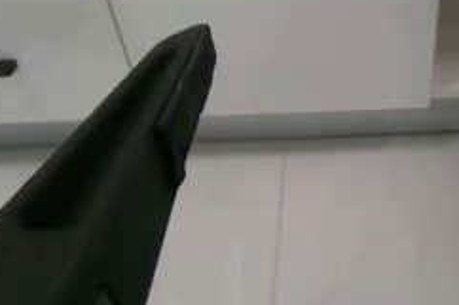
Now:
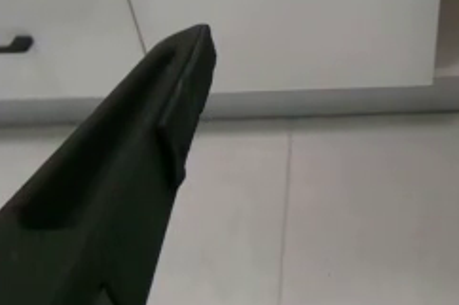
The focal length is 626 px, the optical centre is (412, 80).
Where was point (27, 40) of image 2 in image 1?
[11, 64]
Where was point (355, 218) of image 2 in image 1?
[350, 246]
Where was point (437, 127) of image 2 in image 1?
[434, 150]
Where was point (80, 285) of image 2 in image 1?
on the gripper
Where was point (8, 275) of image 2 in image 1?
on the gripper
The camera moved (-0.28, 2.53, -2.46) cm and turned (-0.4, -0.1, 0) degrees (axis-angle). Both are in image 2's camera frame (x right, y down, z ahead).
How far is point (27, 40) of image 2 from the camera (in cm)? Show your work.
In image 1: (11, 64)
Lens distortion: too large to triangulate
Depth ≈ 78.8 cm
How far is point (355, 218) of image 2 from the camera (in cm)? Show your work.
In image 1: (350, 246)
Lens distortion: small
With the camera's turn undone = (350, 246) rotated by (0.4, 0.1, 0) degrees = (351, 241)
Parallax in y = 241 - 218 = 23 px
Pixels from centre = 241 - 80 = 161 px
Depth = (focal length * move down - pixels from centre * move ahead) / parallax = (626 * 2.53 - 161 * (-2.46)) / 23 = (1583.78 - (-396.06)) / 23 = 1979.84 / 23 = 86.1 cm
